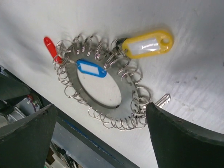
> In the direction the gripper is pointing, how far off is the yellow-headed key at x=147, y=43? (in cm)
The yellow-headed key at x=147, y=43: 3.9 cm.
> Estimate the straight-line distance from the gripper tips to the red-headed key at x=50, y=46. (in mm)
Approximately 150 mm.
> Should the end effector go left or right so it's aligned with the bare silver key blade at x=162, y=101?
Right, I think.
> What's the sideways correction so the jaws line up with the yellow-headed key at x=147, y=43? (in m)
Just about 0.044 m to the right.
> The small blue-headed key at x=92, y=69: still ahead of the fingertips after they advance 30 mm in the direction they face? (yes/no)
yes
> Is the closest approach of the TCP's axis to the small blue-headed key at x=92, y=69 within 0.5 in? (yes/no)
no
